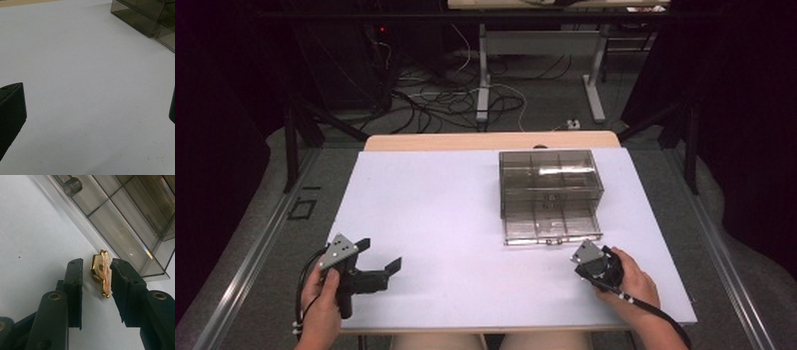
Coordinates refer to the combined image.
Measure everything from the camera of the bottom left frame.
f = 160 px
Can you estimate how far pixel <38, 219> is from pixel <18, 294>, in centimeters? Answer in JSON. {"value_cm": 5.4}
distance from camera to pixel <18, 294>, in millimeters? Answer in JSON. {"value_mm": 93}
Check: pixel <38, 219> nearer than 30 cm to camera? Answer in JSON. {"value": true}
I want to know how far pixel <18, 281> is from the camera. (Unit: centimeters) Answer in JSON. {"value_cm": 9.5}
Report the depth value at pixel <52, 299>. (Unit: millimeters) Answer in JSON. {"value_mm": 68}
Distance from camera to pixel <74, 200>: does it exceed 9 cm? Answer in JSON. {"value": true}
